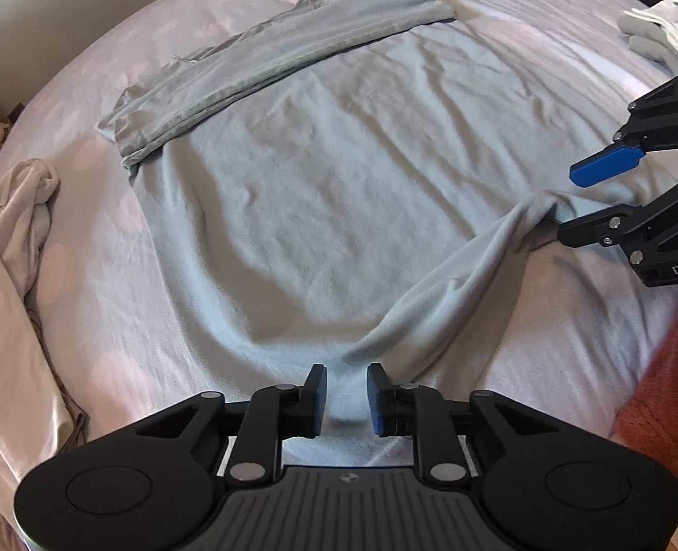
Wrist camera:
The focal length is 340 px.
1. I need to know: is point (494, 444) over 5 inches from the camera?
no
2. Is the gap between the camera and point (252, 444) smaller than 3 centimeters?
no
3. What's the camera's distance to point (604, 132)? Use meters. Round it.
Approximately 0.22 meters.
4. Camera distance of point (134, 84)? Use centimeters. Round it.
Its depth is about 39 centimeters.
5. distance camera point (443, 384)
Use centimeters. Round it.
Depth: 17 centimeters.
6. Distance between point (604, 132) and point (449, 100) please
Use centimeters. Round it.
Around 15 centimeters, point to point.
